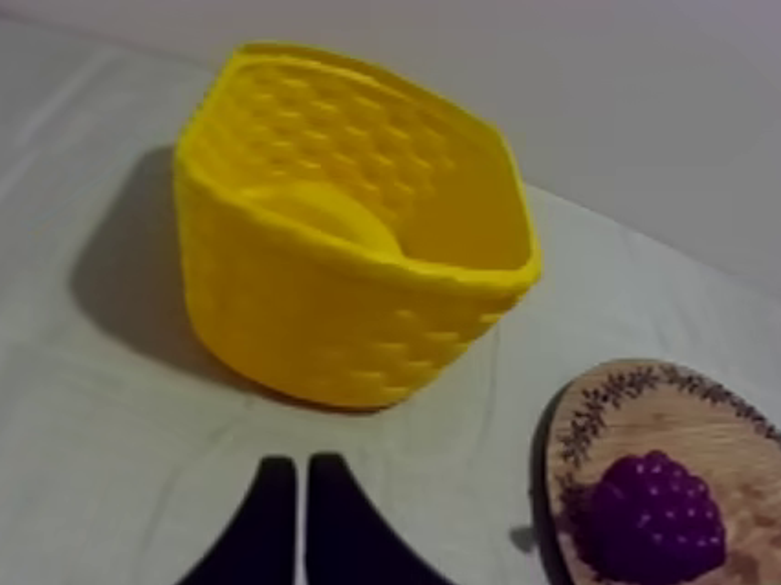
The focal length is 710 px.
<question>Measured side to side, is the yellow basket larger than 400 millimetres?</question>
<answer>Nope.</answer>
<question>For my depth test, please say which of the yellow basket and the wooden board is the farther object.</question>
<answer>The wooden board.</answer>
